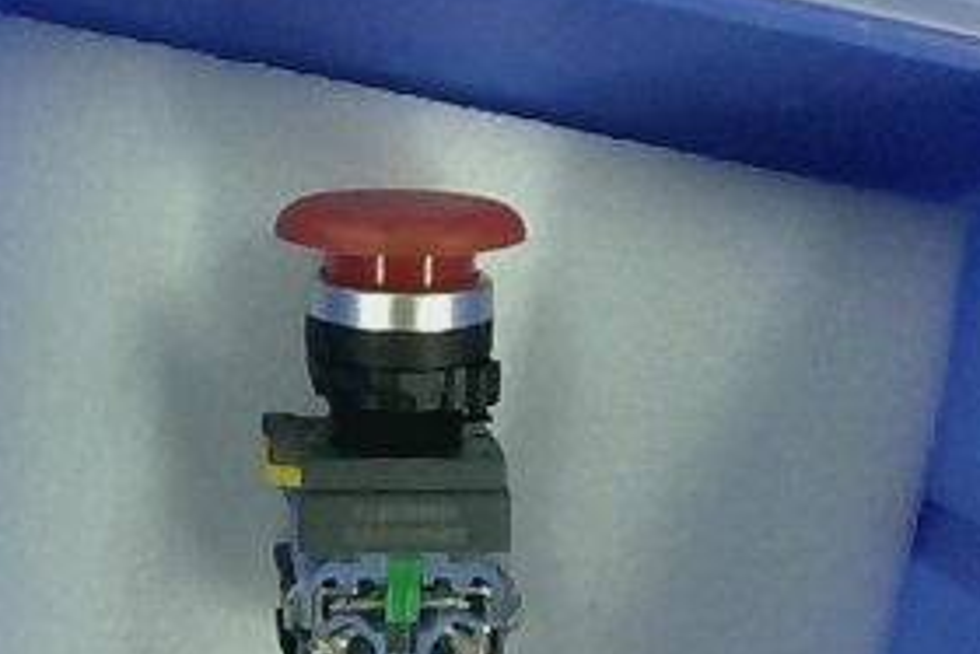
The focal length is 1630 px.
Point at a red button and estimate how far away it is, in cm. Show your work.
Pixel: (383, 239)
Endpoints: (285, 241), (523, 241)
Apparent size = 523 - 285 = 238 px
Physical size ≈ 3.6 cm
Distance from the camera = focal length × physical size / apparent size = 1630 × 3.6 / 238 = 24.7 cm
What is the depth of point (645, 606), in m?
0.286
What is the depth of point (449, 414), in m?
0.247
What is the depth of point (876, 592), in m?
0.289
